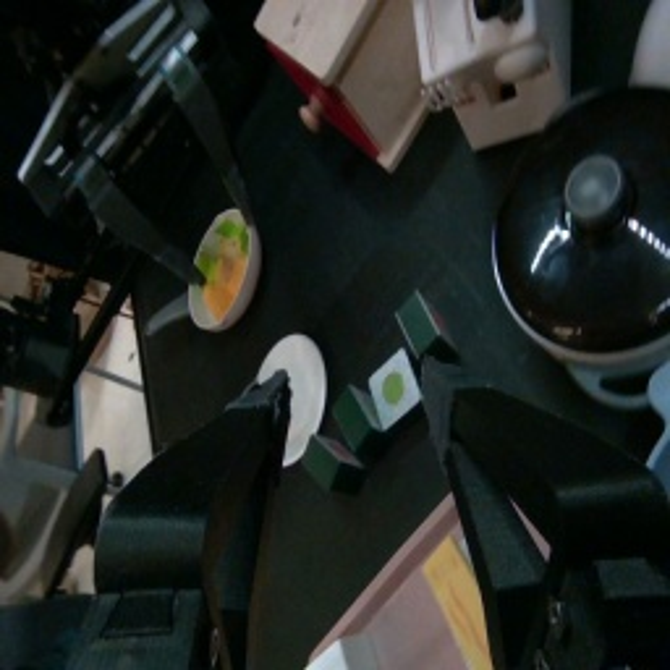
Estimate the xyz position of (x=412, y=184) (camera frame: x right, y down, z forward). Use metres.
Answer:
(0.076, -0.113, 0.418)

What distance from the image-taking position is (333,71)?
0.37m

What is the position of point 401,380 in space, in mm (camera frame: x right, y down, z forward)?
(54, 30, 345)

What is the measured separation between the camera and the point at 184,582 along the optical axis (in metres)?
0.07

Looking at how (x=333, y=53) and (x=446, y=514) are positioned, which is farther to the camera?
(x=333, y=53)

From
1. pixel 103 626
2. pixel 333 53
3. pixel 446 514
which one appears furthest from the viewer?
pixel 333 53

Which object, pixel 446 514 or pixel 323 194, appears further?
pixel 323 194

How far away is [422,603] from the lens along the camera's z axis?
0.940ft

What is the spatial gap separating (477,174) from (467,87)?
72 millimetres

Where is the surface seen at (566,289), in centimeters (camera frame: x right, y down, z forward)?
(13.1, -1.9, 23.4)

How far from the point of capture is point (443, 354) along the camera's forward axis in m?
0.33

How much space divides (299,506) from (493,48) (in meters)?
0.32

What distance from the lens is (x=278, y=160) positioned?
0.58m

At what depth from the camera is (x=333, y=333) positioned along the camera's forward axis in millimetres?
422

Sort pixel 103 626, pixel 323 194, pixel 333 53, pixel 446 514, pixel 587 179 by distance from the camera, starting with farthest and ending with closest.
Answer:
pixel 323 194, pixel 333 53, pixel 446 514, pixel 587 179, pixel 103 626

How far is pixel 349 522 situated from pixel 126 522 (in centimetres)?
29.3

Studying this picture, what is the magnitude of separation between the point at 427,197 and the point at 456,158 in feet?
0.13

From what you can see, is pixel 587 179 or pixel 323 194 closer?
pixel 587 179

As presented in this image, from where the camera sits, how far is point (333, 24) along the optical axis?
38.2 cm

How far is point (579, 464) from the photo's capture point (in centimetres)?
8.2

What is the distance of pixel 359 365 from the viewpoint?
15.34 inches

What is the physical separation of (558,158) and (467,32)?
10.1 centimetres

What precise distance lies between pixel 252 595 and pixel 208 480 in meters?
0.04
